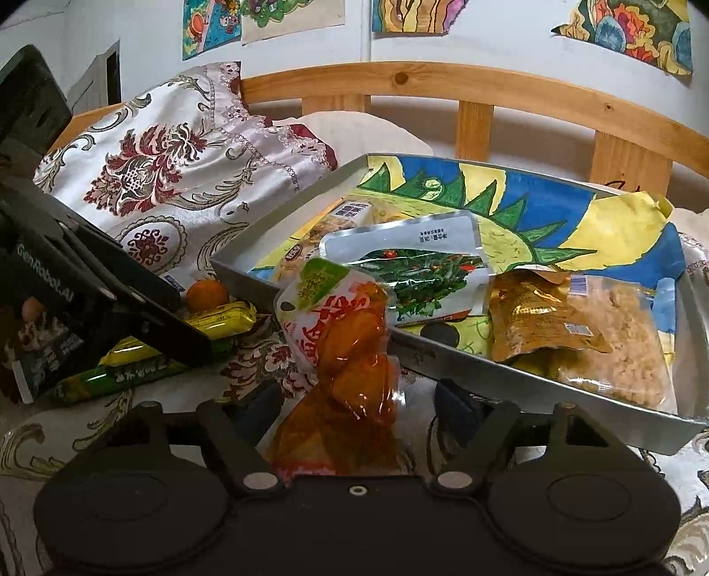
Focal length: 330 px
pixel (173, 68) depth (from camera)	63.1 cm
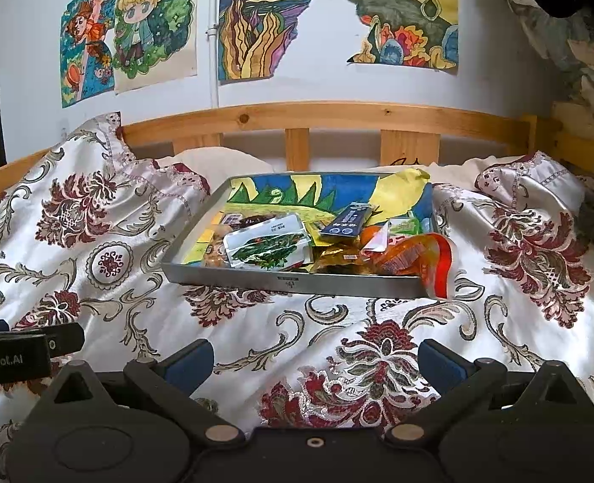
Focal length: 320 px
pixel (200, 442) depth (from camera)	5.0 cm
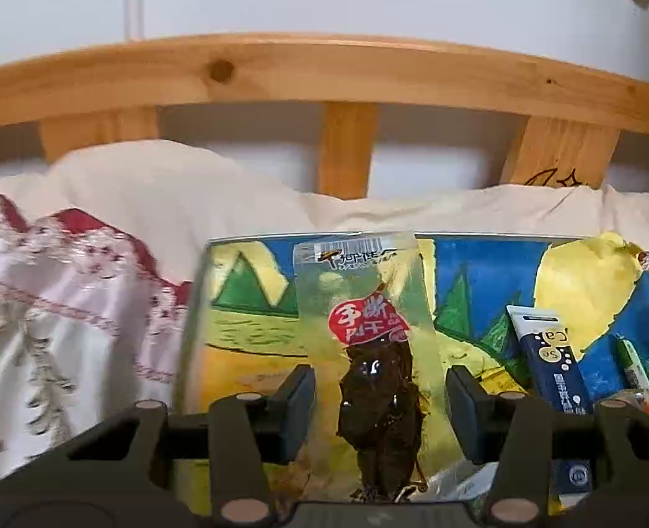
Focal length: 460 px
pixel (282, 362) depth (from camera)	31.5 cm
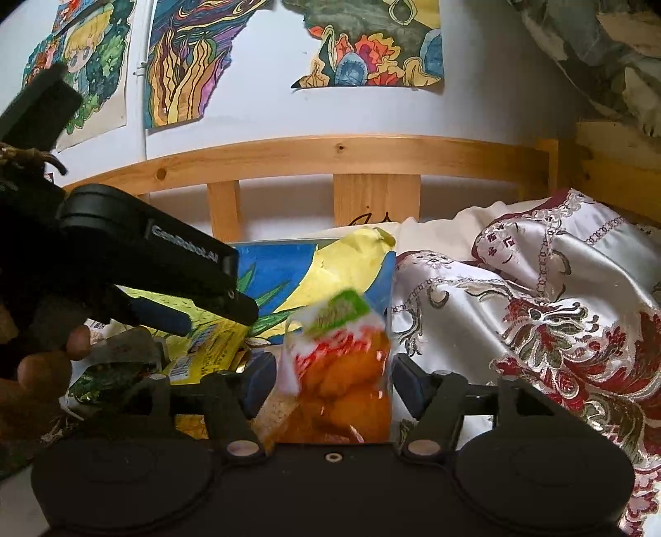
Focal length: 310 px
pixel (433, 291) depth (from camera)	23.3 cm
